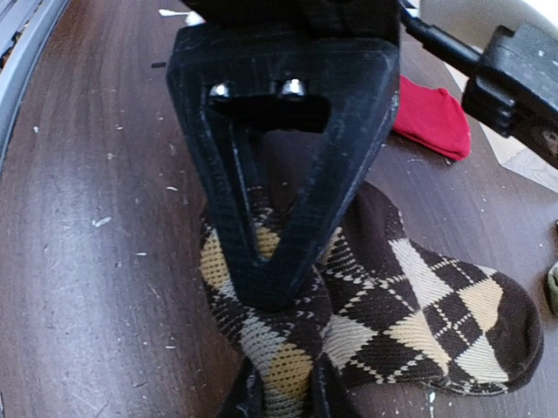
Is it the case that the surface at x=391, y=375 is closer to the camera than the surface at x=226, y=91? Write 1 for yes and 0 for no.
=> 0
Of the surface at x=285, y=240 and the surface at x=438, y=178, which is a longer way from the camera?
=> the surface at x=438, y=178
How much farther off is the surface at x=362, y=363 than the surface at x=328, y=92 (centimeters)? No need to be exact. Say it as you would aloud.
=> four centimetres
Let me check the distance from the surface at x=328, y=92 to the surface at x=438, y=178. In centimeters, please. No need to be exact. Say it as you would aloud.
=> seventeen centimetres
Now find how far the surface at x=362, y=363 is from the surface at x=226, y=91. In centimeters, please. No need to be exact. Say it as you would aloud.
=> ten centimetres
